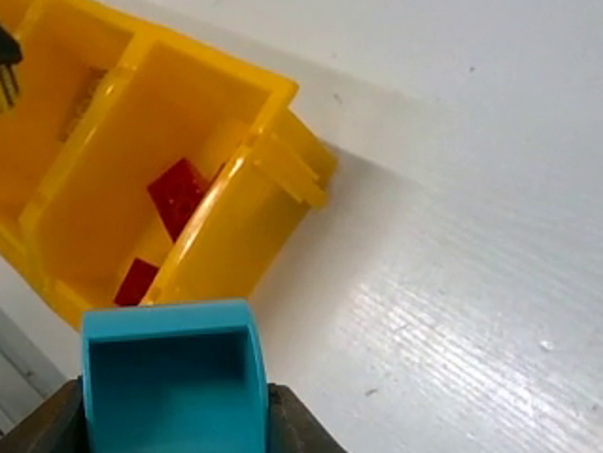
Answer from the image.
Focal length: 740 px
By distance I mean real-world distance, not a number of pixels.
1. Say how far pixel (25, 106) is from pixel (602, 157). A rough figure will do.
366 mm
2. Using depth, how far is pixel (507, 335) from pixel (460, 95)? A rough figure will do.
134 mm
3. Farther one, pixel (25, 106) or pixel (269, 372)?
pixel (25, 106)
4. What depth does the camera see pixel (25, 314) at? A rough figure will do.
511 mm
